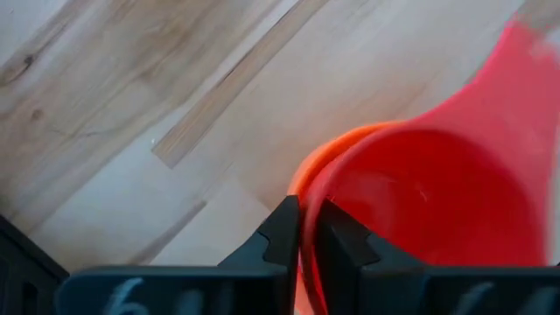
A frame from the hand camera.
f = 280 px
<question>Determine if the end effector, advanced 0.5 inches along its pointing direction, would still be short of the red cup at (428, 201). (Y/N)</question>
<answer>Y.</answer>
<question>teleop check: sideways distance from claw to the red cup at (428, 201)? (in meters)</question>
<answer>Right by 0.062 meters.</answer>
